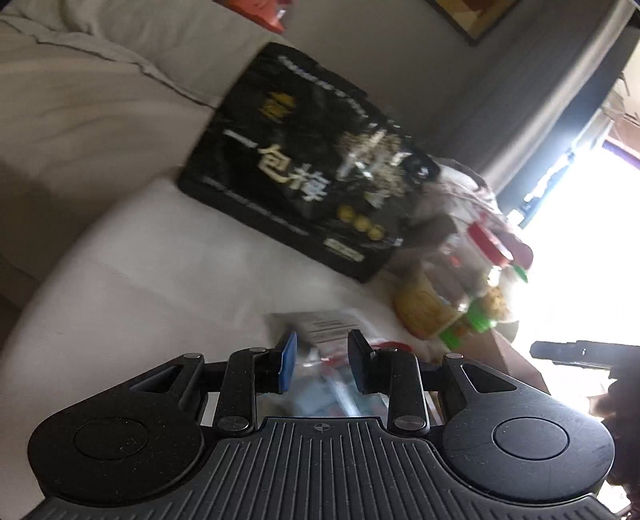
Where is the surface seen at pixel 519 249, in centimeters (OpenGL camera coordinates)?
(33.2, 2.3, -41.9)

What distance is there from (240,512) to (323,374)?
153mm

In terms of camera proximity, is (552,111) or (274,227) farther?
(552,111)

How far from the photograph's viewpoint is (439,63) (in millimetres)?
895

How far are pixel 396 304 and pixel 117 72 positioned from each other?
753 millimetres

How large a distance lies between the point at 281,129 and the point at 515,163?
77.3cm

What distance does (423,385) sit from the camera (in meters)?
0.093

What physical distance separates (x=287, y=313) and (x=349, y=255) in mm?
112

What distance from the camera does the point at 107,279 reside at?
0.483 feet

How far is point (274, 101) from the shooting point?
0.238 meters

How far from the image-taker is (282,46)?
218 millimetres

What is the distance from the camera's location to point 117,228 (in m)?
0.176

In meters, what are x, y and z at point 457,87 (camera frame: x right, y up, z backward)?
(0.544, 0.702, -0.947)

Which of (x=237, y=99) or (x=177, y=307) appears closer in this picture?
(x=177, y=307)

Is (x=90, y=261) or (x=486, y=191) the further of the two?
(x=486, y=191)

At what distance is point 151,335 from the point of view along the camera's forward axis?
0.146 m

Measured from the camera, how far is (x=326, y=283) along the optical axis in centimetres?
30.0

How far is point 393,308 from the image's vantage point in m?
0.357

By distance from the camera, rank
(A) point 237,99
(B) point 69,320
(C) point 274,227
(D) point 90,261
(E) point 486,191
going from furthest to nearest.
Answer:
1. (E) point 486,191
2. (C) point 274,227
3. (A) point 237,99
4. (D) point 90,261
5. (B) point 69,320

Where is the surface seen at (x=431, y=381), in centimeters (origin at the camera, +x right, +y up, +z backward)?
(3.8, -4.0, -9.2)

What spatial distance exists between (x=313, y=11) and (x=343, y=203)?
934mm

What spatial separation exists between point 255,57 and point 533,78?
944mm

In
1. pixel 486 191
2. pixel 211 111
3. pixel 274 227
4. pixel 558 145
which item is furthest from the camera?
pixel 558 145
